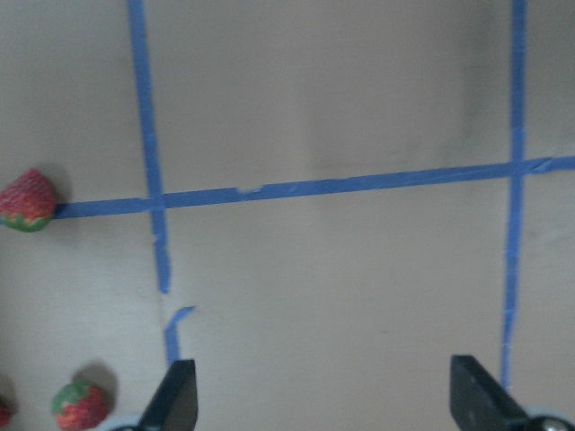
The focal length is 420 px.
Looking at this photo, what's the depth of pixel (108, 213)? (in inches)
10.9
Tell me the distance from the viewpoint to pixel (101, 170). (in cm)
27.1
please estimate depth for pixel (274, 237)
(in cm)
28.4
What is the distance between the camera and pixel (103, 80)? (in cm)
26.1
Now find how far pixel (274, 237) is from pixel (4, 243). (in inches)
7.1
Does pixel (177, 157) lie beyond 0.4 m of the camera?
Nope
